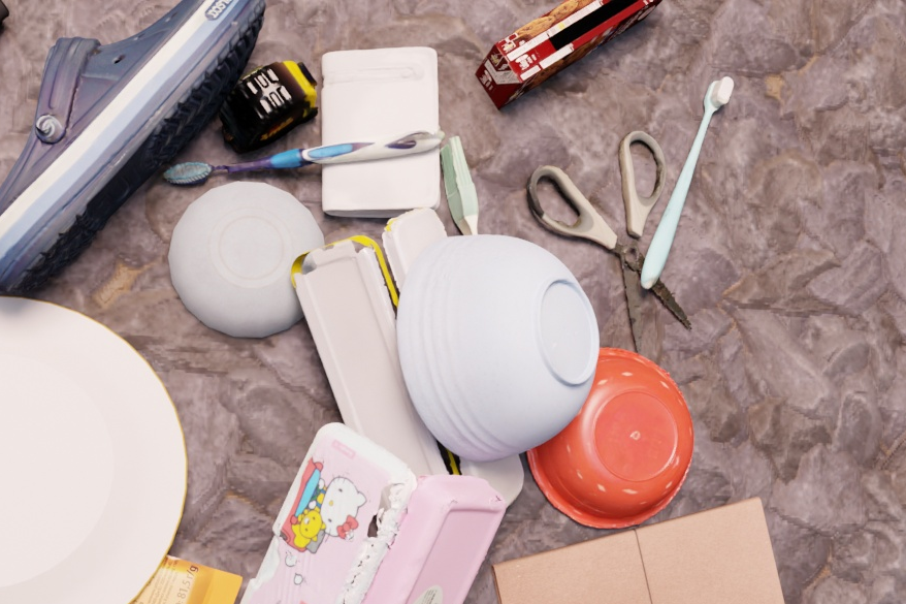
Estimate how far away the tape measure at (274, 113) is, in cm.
62.1
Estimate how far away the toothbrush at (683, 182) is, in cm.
69.8
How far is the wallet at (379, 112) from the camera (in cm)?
65.5
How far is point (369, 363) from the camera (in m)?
0.591
